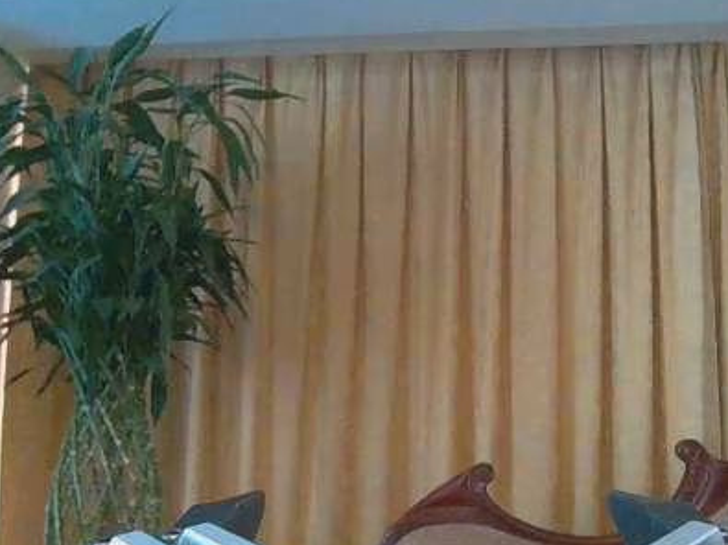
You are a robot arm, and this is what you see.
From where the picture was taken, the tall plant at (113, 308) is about 76.3 inches away.
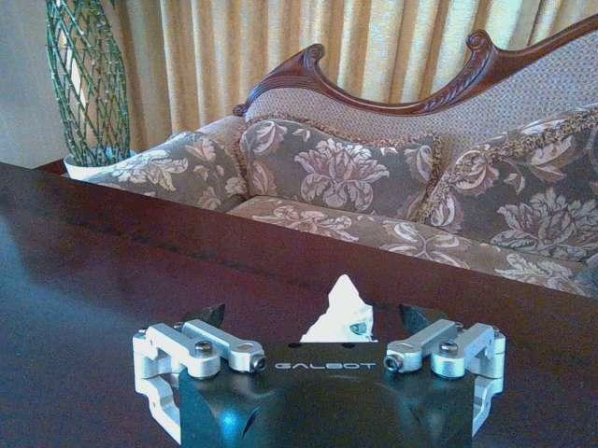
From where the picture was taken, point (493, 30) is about 61.1 inches away.
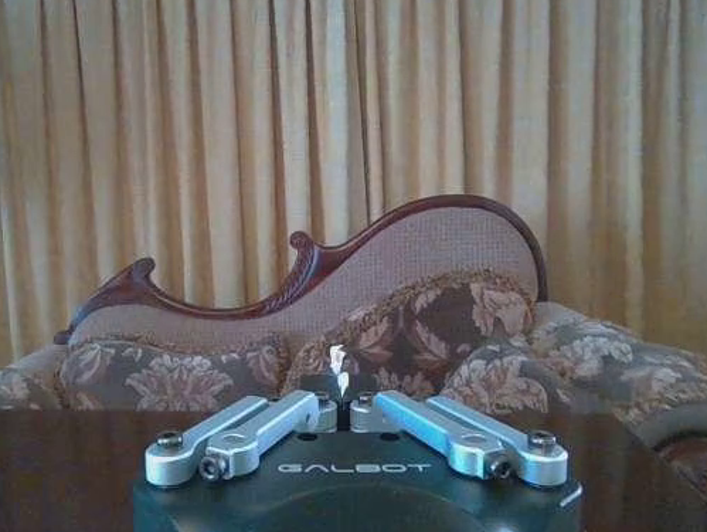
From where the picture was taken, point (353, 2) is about 90.9 inches away.
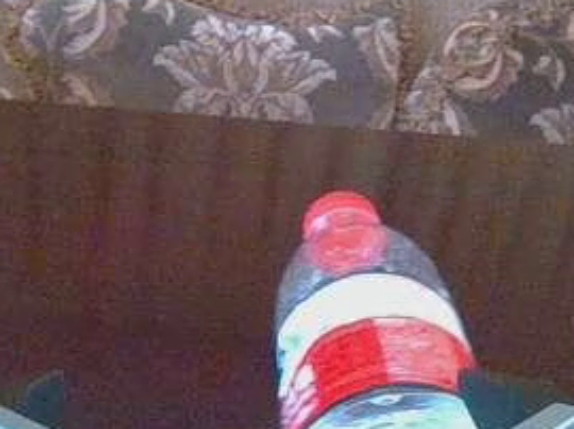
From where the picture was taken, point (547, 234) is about 18.5 inches away.
